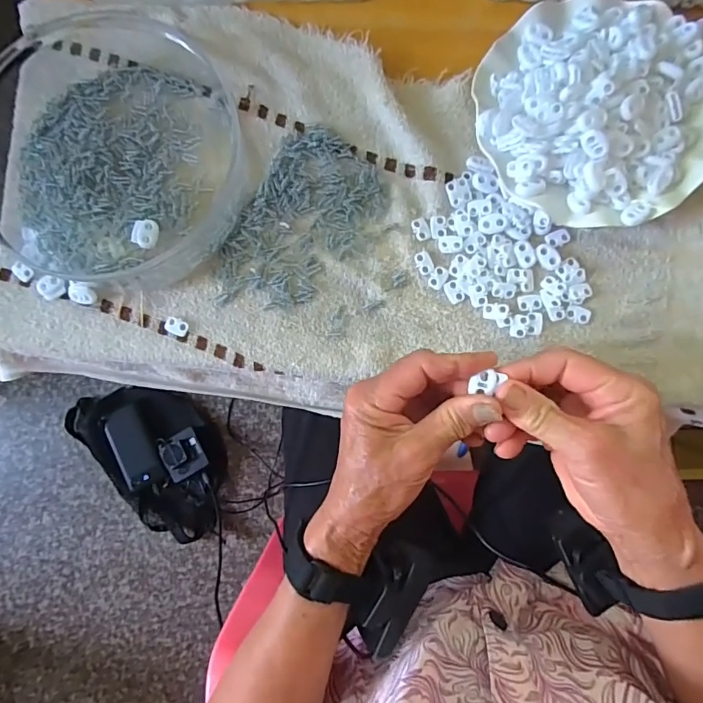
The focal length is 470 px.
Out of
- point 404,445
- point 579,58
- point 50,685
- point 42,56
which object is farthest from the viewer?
point 50,685

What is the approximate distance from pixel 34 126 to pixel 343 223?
265 millimetres

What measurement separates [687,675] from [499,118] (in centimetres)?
39.3

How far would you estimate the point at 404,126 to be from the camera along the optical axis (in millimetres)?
377

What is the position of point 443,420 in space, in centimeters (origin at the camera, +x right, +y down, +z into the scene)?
(5.6, 4.2, 28.9)

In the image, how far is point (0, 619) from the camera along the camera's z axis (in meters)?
0.833

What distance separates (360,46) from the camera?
0.383 meters

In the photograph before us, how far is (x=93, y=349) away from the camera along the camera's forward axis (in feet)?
1.265

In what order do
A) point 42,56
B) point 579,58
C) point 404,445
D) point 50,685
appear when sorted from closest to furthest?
1. point 404,445
2. point 579,58
3. point 42,56
4. point 50,685

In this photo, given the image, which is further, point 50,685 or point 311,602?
point 50,685

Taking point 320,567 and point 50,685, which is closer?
point 320,567

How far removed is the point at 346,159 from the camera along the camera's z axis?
1.268ft

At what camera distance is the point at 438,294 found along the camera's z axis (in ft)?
1.251

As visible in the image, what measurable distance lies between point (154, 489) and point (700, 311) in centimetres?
81.9

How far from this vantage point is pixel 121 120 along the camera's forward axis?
14.95 inches

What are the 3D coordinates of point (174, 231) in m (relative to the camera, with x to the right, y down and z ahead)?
(-0.140, -0.095, 0.372)

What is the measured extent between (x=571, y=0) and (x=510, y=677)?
1.607 ft

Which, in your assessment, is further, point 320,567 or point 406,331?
point 406,331

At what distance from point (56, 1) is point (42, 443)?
73.9 cm

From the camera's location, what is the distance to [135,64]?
393mm

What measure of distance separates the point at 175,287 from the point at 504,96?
299 millimetres

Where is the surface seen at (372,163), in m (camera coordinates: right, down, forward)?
(0.017, -0.154, 0.389)

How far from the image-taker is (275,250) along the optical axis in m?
0.384
